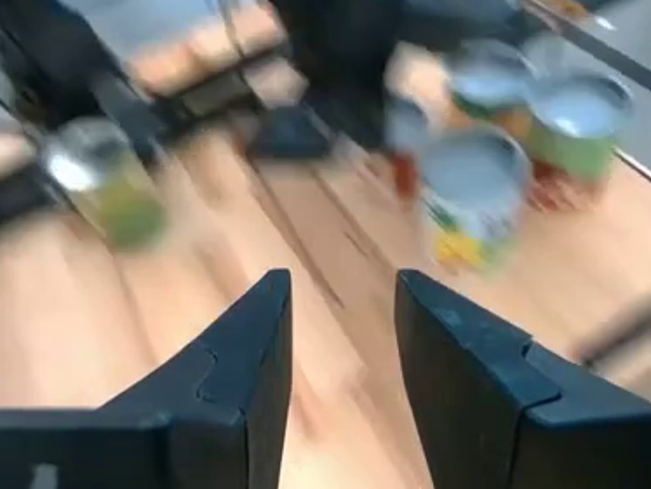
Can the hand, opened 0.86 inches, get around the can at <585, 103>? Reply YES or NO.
NO
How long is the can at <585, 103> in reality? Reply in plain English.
Estimated 3.9 inches.
